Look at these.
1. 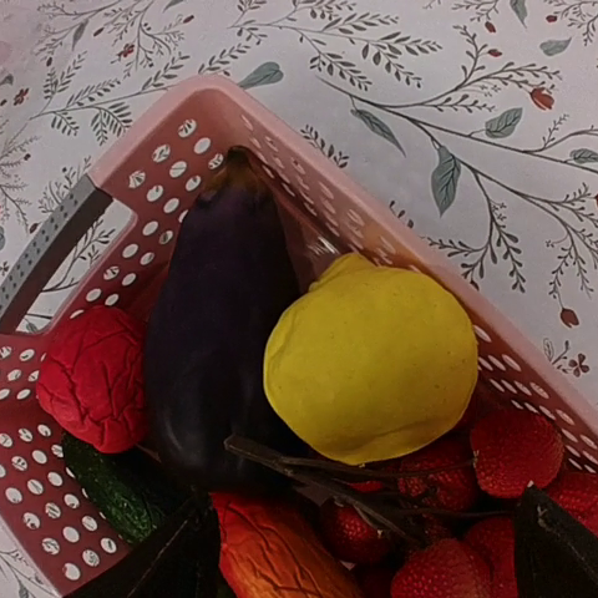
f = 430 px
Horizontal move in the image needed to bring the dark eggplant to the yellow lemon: right.
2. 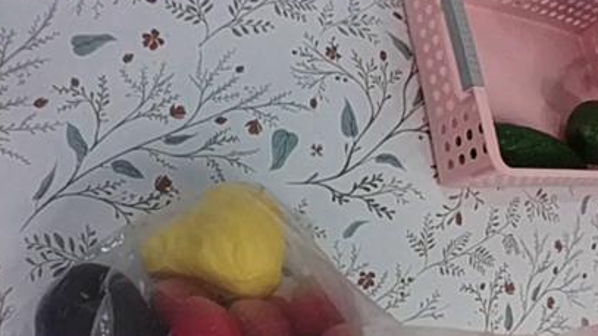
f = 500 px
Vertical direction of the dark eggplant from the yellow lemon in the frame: down
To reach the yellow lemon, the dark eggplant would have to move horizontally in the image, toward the right.
